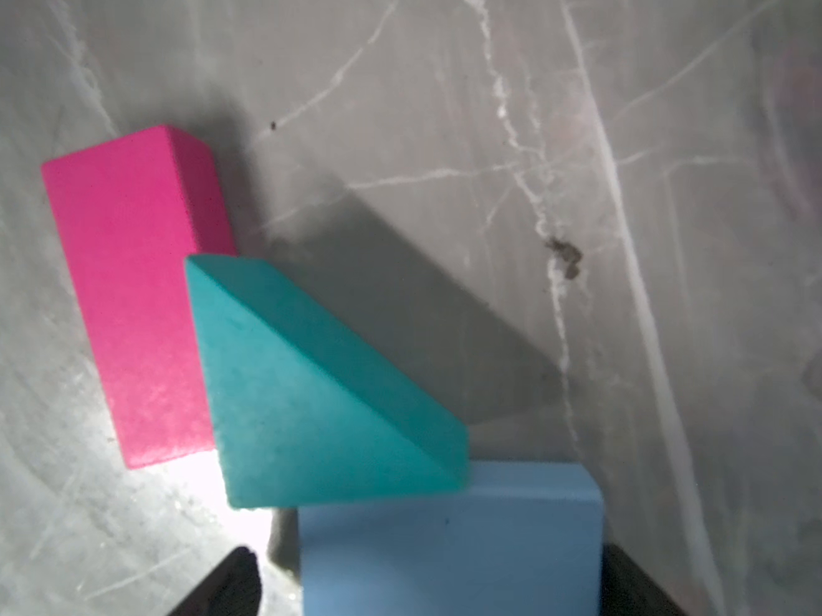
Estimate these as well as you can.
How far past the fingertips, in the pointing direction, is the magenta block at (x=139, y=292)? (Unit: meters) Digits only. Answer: 0.012
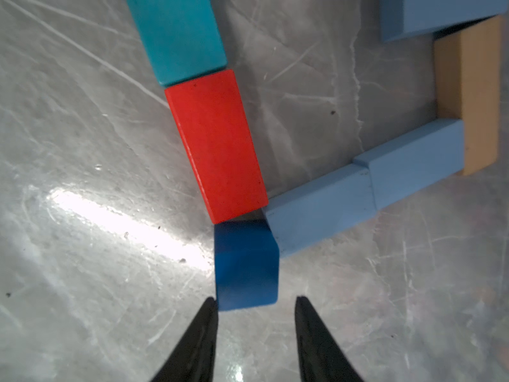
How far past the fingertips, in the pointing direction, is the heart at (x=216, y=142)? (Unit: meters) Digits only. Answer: 0.031
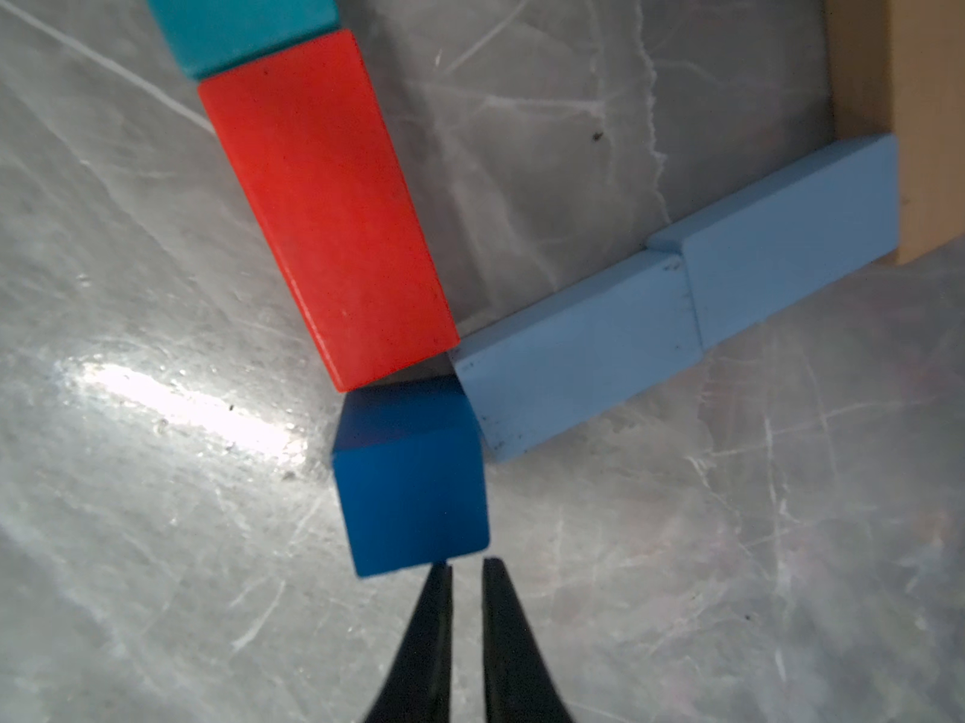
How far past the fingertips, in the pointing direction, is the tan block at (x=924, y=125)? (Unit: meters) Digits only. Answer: 0.052
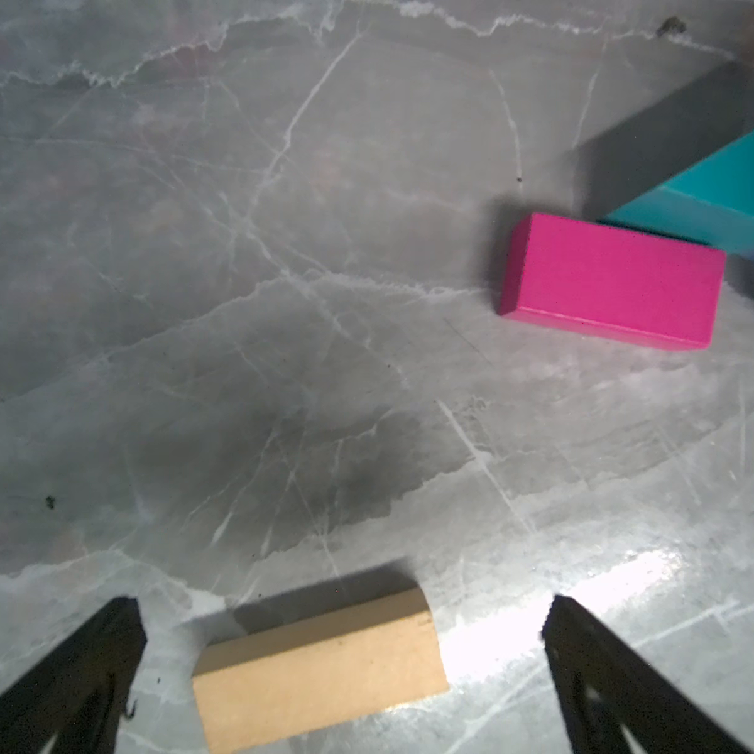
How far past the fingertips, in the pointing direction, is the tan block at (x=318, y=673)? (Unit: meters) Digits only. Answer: 0.015
